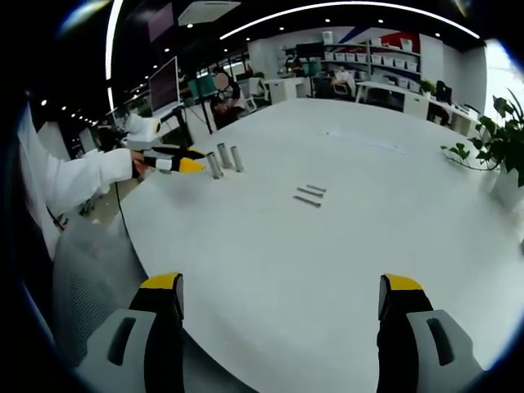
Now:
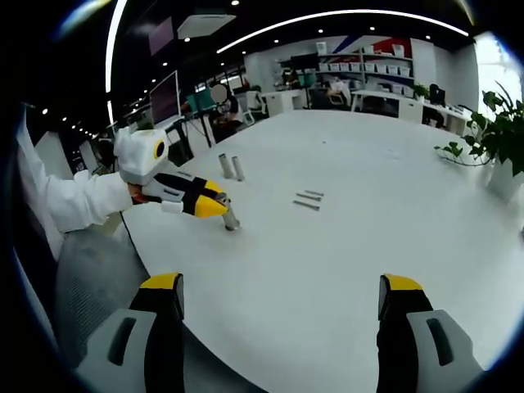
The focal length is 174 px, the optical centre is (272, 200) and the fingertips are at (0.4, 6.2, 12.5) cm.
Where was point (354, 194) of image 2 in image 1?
[357, 191]
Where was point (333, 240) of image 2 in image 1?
[334, 240]
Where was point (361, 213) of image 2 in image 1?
[364, 212]
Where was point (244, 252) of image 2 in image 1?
[242, 247]
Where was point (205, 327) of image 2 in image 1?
[201, 325]
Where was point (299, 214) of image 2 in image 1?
[300, 210]
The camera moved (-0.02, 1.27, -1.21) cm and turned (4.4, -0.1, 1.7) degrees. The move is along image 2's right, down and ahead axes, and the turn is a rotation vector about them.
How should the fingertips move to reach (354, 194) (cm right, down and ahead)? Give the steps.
In image 1: (357, 191)
Lens distortion: small
Corrected for the turn = (357, 191) rotated by (-4.4, 0.1, -1.7) degrees = (357, 202)
Shift in y = 202 − 194 = 8 px, too small to triangulate
Estimated depth ≈ 31.1 cm
Right of the camera ≈ 15.8 cm
Down from the camera ≈ -1.1 cm
Offset = (right, down, depth) − fingertips = (15.8, -1.1, 31.1) − (0.4, 6.2, 12.5) = (15.4, -7.3, 18.6) cm
Between the fingers? no
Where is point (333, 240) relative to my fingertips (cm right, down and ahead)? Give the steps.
In image 1: (334, 240)
Lens distortion: small
Corrected for the turn = (334, 240) rotated by (-4.4, 0.1, -1.7) degrees = (337, 252)
Shift in y = 252 − 240 = 12 px
Pixels from centre = 252 − 200 = 52 px
Depth = (focal length × move down − pixels from centre × move ahead) / shift = (174 × 1.27 − 52 × (-1.21)) / 12 = (220.98 − (-62.92)) / 12 = 283.9 / 12 = 23.7 cm
Right of the camera ≈ 8.9 cm
Down from the camera ≈ 5.8 cm
Offset = (right, down, depth) − fingertips = (8.9, 5.8, 23.7) − (0.4, 6.2, 12.5) = (8.5, -0.4, 11.2) cm
Between the fingers? no
